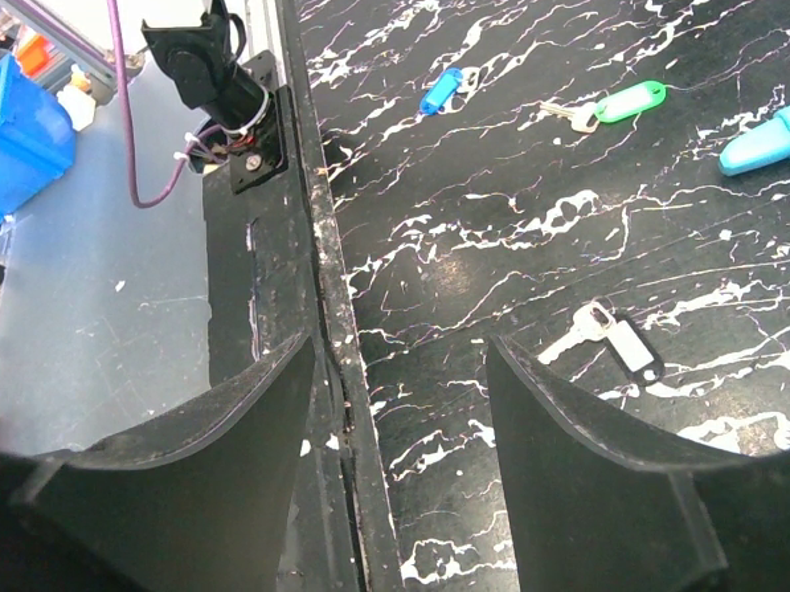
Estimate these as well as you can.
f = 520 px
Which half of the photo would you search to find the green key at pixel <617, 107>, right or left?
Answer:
right
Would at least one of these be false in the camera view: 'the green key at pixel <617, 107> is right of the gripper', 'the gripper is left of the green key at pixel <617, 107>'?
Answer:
no
